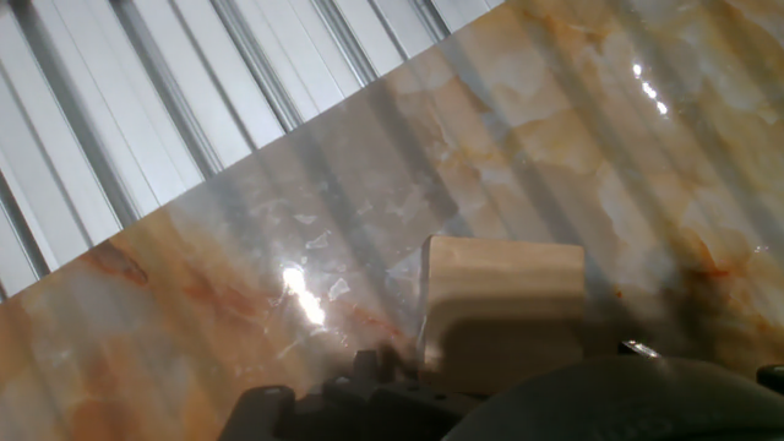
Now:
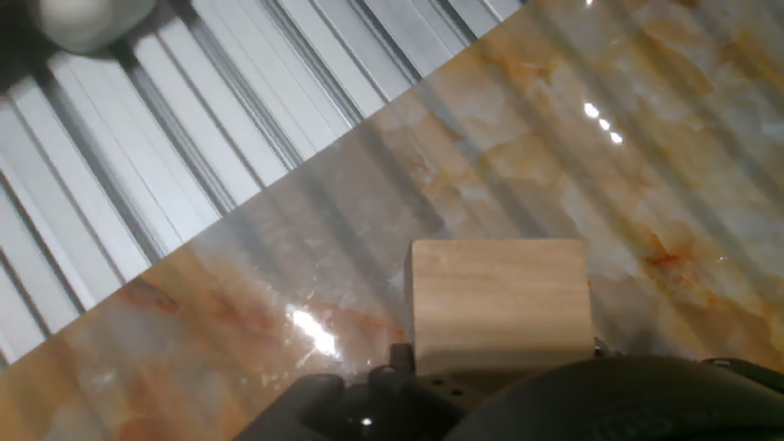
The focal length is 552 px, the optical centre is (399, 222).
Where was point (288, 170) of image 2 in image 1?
[285, 132]
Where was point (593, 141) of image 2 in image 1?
[644, 126]
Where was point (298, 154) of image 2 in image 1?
[298, 114]
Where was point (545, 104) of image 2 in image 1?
[592, 77]
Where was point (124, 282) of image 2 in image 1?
[91, 245]
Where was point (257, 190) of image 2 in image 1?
[248, 152]
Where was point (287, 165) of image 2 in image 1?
[284, 126]
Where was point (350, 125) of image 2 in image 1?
[362, 84]
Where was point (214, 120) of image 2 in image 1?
[204, 66]
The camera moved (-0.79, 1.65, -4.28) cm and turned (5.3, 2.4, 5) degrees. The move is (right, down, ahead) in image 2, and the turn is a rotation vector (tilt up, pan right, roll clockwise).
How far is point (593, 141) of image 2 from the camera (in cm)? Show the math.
Match in image 1: (644, 126)
Lens distortion: small
With the camera's turn undone = (644, 126) rotated by (-5.3, -2.4, -5) degrees = (607, 160)
Parallax in y = 160 - 141 = 19 px
Pixels from centre = 160 - 222 = -62 px
Depth = (focal length × move down - pixels from centre × move ahead) / parallax = (552 × 1.65 - (-62) × (-4.28)) / 19 = (910.8 - 265.36) / 19 = 645.44 / 19 = 34.0 cm
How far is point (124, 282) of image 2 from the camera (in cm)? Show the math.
Match in image 1: (91, 245)
Lens distortion: small
With the camera's turn undone = (91, 245) rotated by (-5.3, -2.4, -5) degrees = (62, 327)
Parallax in x = 62 - 124 = -62 px
Pixels from centre = 62 - 399 = -337 px
Depth = (focal length × move right - pixels from centre × move ahead) / parallax = (552 × (-0.79) - (-337) × (-4.28)) / (-62) = (-436.08 - 1442.36) / (-62) = -1878.44 / (-62) = 30.3 cm
